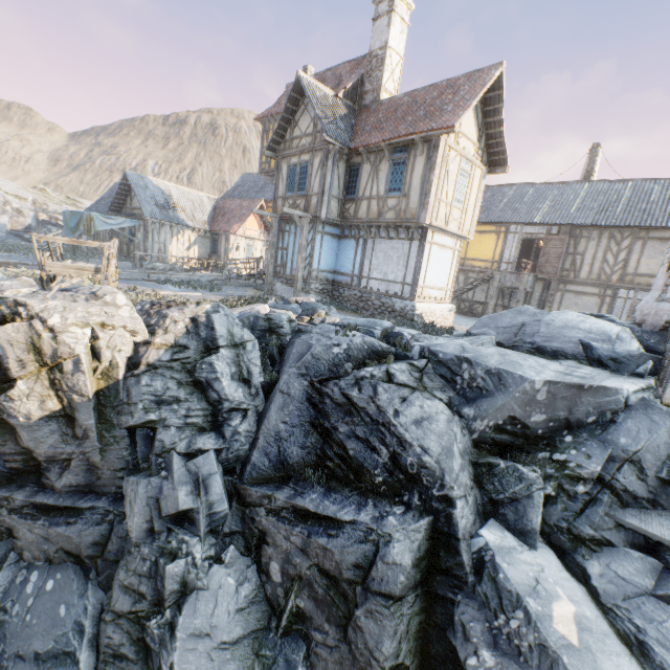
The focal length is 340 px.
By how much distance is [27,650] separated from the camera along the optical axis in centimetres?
700

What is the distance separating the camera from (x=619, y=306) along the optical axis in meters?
17.0

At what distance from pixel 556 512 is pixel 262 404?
26.3ft

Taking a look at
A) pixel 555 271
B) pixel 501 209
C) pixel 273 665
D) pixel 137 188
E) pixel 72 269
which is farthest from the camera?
pixel 137 188

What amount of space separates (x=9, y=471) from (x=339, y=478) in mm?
7971

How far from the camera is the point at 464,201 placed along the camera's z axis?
46.3 feet

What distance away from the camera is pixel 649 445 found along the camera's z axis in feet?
27.1

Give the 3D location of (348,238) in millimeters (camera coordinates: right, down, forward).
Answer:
(634, -4688, 16219)

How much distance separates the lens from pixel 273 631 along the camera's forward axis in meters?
7.32

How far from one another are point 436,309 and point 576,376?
6558mm

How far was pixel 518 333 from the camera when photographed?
10.8m

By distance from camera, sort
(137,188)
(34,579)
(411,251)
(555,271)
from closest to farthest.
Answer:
1. (34,579)
2. (411,251)
3. (555,271)
4. (137,188)

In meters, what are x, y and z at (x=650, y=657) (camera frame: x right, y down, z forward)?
(6.68, 6.84, 7.09)

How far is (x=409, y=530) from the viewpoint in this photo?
7008 mm

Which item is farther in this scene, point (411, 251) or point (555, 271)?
point (555, 271)

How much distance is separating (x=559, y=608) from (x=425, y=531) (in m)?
2.92

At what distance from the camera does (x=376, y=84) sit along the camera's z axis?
53.8 feet

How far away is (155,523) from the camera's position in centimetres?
724

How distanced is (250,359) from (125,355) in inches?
117

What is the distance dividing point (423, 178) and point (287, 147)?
7816 mm

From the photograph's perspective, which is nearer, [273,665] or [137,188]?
[273,665]

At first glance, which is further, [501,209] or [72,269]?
[501,209]

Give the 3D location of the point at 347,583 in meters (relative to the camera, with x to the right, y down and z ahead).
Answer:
(0.25, 5.06, 6.82)
